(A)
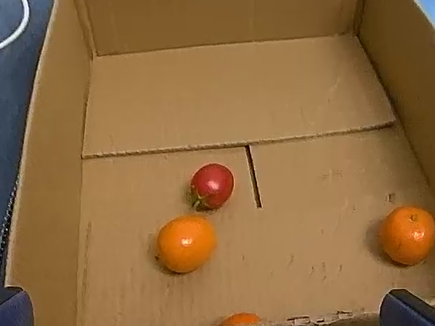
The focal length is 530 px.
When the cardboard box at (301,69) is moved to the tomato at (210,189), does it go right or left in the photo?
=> Left.
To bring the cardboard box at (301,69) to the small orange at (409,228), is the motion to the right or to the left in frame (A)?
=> Right.
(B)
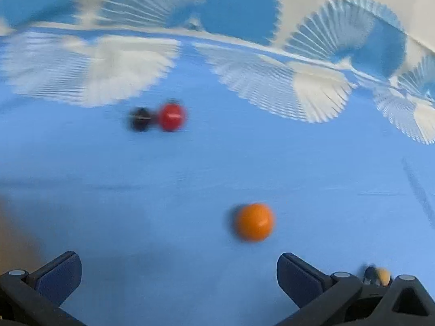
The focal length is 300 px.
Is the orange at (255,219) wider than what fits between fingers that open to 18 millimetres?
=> Yes.
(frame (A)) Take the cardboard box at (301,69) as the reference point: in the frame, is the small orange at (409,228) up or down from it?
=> Down.
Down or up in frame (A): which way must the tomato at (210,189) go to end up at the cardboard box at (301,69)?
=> Up.
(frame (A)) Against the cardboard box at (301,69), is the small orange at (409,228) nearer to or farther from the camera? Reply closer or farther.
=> Closer.
